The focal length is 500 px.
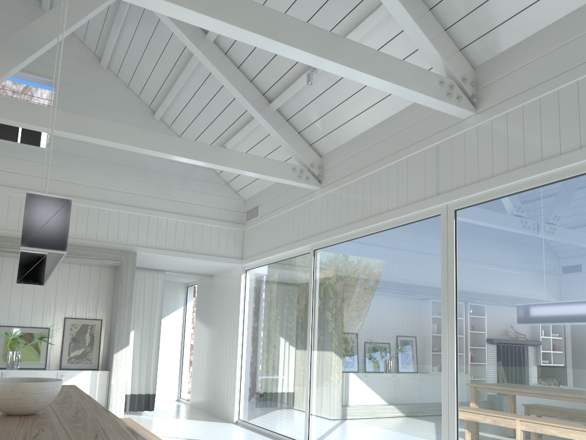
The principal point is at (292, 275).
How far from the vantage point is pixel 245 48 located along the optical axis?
540 centimetres

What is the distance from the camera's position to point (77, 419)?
2685 mm

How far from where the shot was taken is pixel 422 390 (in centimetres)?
431

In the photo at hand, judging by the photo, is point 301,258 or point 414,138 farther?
point 301,258

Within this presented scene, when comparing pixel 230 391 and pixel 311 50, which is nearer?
pixel 311 50

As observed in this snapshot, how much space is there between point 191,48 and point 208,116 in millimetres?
1343

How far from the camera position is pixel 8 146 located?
21.4 feet

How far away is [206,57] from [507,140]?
3.37 meters

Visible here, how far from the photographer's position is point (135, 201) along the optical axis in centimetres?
724

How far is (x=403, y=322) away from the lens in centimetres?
459

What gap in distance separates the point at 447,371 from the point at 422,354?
0.33m

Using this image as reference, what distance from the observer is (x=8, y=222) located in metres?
6.43

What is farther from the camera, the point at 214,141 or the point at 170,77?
the point at 214,141

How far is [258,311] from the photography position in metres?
7.41

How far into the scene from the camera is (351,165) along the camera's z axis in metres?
5.52

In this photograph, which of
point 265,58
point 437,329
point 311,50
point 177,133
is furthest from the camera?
point 177,133

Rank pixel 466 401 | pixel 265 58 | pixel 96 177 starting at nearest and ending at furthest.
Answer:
pixel 466 401 < pixel 265 58 < pixel 96 177

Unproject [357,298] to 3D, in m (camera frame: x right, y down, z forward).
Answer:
(0.67, 0.24, 5.24)

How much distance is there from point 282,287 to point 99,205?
109 inches

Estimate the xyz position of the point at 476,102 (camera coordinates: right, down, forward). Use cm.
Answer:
(147, -138, 405)

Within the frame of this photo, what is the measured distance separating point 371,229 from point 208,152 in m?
1.92

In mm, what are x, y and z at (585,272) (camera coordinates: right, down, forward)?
(1837, -15, 3166)

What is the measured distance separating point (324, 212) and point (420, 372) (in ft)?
7.76
